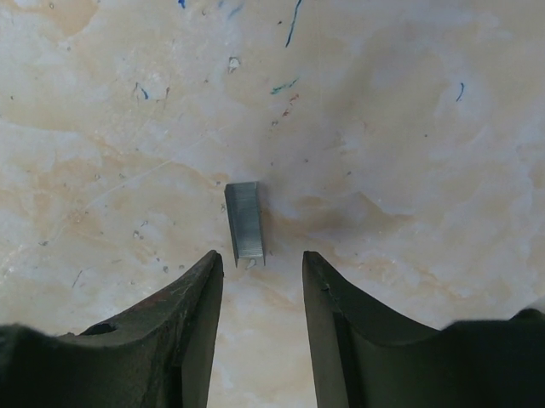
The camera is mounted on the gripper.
Comparing the surface at x=450, y=54 with the staples at x=244, y=223, the object at greater depth is the staples at x=244, y=223.
In the comparison between the surface at x=134, y=232 and the surface at x=455, y=110, the closer to the camera is the surface at x=455, y=110.
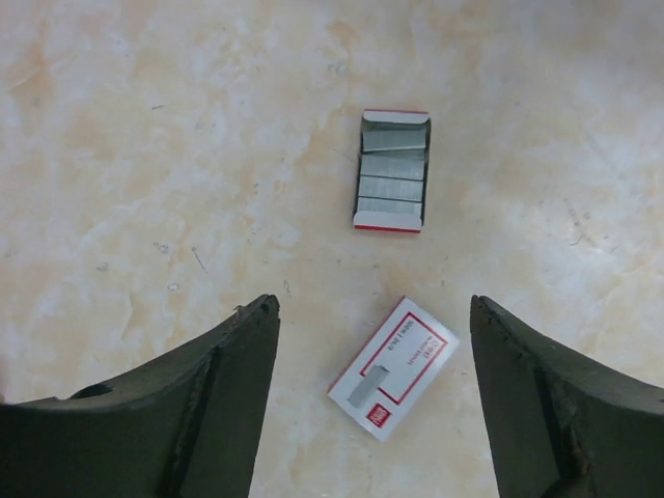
Comparing the surface at x=562, y=365 with the card box sleeve at x=393, y=367, the object at greater depth is the card box sleeve at x=393, y=367.
In the comparison between the surface at x=514, y=341 and the surface at x=293, y=154, the closer to the camera is the surface at x=514, y=341.
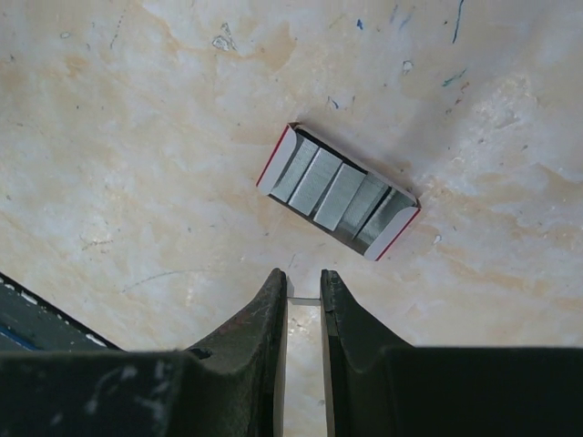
Comparing the open white-and-red card box at x=338, y=192 with the surface at x=156, y=301, the object at greater depth is the surface at x=156, y=301.
In the comparison between the surface at x=69, y=381 and the surface at x=239, y=38, the closer to the camera is the surface at x=69, y=381.
